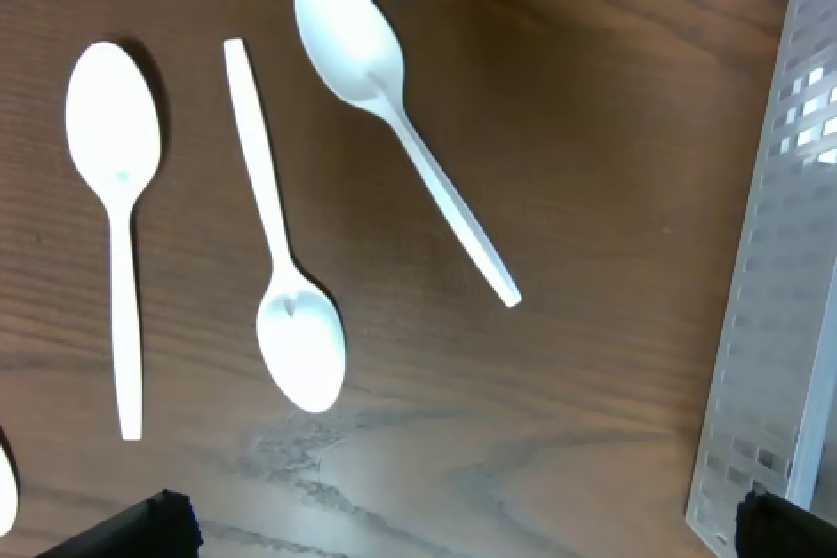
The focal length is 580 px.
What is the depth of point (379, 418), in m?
0.270
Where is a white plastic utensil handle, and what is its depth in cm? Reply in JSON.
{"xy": [123, 274], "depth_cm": 25.2}
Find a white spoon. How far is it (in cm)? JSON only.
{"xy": [347, 36], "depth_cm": 25.2}
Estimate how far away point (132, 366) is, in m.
0.256
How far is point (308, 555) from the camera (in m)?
0.270
